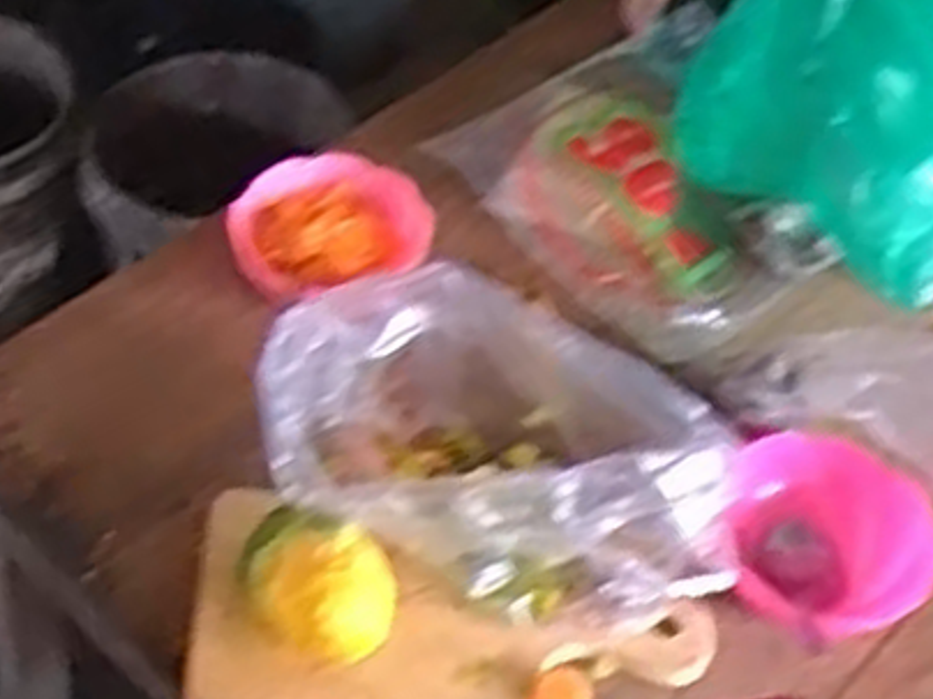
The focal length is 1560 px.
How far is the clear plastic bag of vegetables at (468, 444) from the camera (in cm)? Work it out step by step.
Endpoints: (267, 331), (733, 577)
Real size ≈ 30.2 cm
Size in pixels = √((733 - 267)² + (577 - 331)²) = 527 px
Depth = focal length · real size / size in pixels = 1560 · 30.2 / 527 = 89.4 cm
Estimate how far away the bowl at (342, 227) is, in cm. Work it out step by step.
Endpoints: (229, 246), (423, 194)
Real size ≈ 13.9 cm
Size in pixels = √((423 - 229)² + (246 - 194)²) = 201 px
Depth = focal length · real size / size in pixels = 1560 · 13.9 / 201 = 107.9 cm
